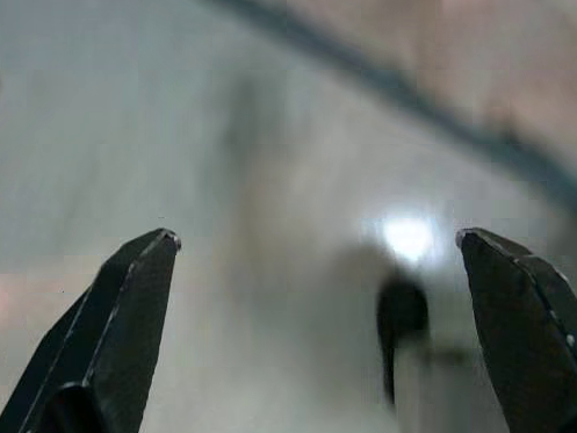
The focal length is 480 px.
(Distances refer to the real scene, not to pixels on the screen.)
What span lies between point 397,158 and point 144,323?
594 millimetres

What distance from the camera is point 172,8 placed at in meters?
0.794

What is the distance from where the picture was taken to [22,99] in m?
0.812

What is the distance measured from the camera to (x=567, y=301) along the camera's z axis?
3.08 inches

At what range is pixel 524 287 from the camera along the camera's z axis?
8.3cm

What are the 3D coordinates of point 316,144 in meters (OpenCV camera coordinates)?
(0.040, -0.103, 0.670)

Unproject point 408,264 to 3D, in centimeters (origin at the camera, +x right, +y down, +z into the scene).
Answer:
(15.9, 6.3, 63.1)

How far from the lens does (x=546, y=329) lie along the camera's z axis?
0.250 ft

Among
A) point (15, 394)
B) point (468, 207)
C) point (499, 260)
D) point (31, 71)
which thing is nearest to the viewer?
point (15, 394)

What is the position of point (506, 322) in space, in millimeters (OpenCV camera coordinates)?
(41, 20, 89)

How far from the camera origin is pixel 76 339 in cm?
7.3

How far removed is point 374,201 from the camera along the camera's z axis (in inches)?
25.57

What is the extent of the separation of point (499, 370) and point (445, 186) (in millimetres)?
572

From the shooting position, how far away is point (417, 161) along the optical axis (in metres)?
0.642

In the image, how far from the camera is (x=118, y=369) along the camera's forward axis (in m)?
0.077

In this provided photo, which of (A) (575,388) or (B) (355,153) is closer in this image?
(A) (575,388)

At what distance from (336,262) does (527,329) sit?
0.570 meters

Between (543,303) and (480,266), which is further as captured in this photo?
(480,266)

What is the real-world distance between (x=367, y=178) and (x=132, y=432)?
59.3 cm

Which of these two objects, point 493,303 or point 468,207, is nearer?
point 493,303

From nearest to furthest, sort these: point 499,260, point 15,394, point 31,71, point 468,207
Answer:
point 15,394 → point 499,260 → point 468,207 → point 31,71

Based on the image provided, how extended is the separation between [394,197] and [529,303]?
57.4 centimetres
